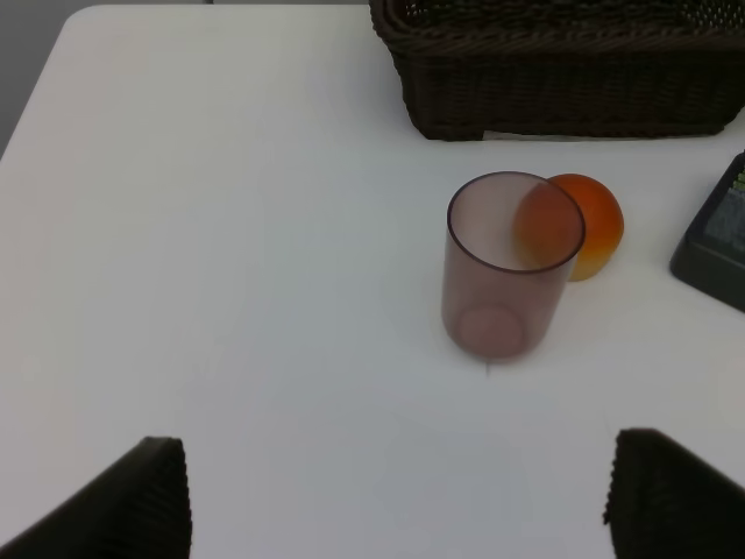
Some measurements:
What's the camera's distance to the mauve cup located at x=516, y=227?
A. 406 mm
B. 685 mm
A
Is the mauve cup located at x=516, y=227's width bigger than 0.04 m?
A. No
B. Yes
B
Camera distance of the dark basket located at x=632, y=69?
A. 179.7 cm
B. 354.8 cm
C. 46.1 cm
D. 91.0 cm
C
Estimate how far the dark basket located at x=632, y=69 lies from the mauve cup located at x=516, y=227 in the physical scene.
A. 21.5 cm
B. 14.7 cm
B
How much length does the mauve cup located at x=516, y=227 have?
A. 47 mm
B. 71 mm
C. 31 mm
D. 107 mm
D
